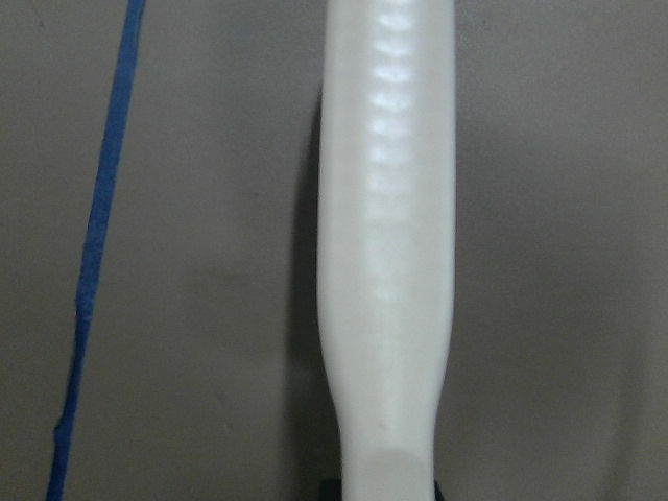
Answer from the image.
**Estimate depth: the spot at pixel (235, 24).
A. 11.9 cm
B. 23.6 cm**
B

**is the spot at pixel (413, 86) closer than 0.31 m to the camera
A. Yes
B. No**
A

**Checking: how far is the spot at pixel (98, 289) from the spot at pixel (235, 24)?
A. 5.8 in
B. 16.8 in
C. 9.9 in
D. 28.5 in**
A

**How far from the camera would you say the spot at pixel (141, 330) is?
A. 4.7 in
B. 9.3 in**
B

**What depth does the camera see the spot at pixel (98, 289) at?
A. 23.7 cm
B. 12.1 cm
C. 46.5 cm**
A

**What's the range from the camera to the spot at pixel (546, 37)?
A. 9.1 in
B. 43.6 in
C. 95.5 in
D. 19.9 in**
A

